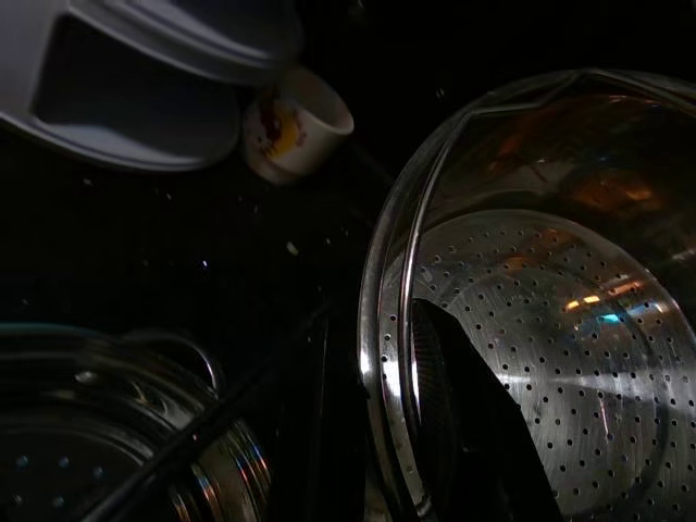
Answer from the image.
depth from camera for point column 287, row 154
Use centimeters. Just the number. 41.9
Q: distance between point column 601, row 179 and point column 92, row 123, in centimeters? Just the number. 31.1
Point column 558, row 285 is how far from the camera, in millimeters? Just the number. 188
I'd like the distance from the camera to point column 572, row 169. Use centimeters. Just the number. 16.6
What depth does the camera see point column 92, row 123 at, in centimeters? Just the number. 30.6
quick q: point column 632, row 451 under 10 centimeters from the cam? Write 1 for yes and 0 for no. 0
